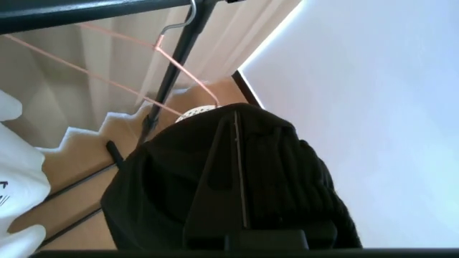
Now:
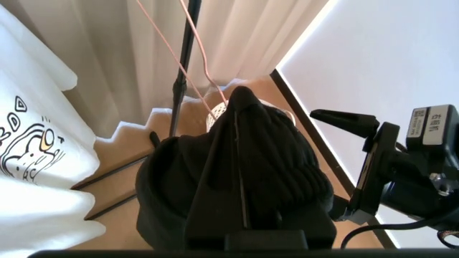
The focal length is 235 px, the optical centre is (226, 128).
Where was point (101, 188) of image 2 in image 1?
[51, 209]
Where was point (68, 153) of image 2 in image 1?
[13, 195]
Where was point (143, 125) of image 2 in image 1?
[96, 131]
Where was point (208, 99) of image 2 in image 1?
[171, 102]
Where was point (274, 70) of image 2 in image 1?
[236, 71]
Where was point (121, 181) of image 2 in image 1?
[75, 200]
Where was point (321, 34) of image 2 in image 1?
[282, 41]
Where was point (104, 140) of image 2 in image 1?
[49, 150]
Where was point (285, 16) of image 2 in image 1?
[249, 24]
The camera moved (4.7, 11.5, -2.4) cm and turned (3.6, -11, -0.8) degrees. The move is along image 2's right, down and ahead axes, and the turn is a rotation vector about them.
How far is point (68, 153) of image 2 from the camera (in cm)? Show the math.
Match in image 1: (13, 195)
Lens distortion: small
With the camera's turn undone = (13, 195) rotated by (-3.6, 11, 0.8) degrees = (80, 199)
Parallax in y = 199 − 153 = 46 px
Pixels from centre = 199 − 128 = 71 px
Depth = (focal length × move down − pixels from centre × move ahead) ÷ parallax = (235 × 11.5 − 71 × (-2.4)) ÷ 46 = (2702.5 − (-170.4)) ÷ 46 = 2872.9 ÷ 46 = 62.5 cm
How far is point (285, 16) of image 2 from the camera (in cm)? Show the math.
Match in image 1: (249, 24)
Lens distortion: small
With the camera's turn undone = (249, 24) rotated by (-3.6, 11, 0.8) degrees = (296, 38)
Parallax in y = 38 − 16 = 22 px
Pixels from centre = 38 − 128 = -90 px
Depth = (focal length × move down − pixels from centre × move ahead) ÷ parallax = (235 × 11.5 − (-90) × (-2.4)) ÷ 22 = (2702.5 − 216) ÷ 22 = 2486.5 ÷ 22 = 113.0 cm
